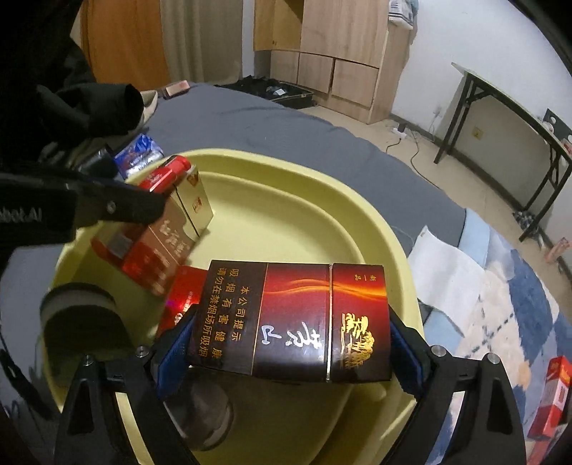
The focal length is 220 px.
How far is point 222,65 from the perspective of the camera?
1520mm

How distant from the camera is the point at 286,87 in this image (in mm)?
1573

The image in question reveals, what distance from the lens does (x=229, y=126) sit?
14.98 inches

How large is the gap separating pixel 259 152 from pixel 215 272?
272 millimetres

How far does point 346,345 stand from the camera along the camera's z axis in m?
0.083

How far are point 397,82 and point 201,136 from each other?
1.929m

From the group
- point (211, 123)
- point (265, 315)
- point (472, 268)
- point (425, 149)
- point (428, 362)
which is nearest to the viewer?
point (428, 362)

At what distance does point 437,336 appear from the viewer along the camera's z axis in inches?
6.62

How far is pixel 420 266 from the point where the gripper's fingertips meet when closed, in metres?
0.166

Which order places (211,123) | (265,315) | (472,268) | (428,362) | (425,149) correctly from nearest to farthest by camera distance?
(428,362) → (265,315) → (472,268) → (211,123) → (425,149)

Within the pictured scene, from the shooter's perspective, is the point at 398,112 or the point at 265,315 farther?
the point at 398,112

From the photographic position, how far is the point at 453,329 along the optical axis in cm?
16.8

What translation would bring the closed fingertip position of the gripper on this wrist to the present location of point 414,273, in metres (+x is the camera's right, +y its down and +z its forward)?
(0.134, -0.008, 0.076)

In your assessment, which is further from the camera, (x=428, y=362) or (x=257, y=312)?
(x=257, y=312)

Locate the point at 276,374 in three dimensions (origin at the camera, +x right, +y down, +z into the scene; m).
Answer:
(-0.003, 0.051, 0.079)

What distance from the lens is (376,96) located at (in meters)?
1.338

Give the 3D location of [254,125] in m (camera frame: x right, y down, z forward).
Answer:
(-0.058, -0.229, 0.381)

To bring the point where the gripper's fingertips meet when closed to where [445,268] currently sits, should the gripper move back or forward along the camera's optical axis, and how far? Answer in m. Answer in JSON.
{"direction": "forward", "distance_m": 0.076}

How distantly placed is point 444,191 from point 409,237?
1.283 meters

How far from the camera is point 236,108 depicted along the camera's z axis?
0.429m

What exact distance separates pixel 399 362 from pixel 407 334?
0.041ft

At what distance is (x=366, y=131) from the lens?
143.6cm

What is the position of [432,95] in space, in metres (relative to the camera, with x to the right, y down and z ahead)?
(1.238, -1.261, 1.254)

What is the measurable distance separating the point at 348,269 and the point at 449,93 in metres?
2.074

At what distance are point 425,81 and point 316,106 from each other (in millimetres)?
1025

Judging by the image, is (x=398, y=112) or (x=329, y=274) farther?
(x=398, y=112)

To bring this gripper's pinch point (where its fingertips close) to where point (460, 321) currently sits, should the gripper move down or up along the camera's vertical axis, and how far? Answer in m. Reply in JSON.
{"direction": "down", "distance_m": 0.042}
